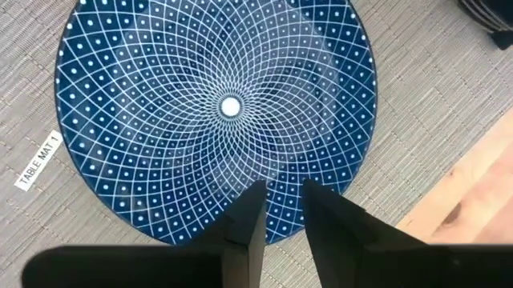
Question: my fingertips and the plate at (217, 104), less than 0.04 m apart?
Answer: No

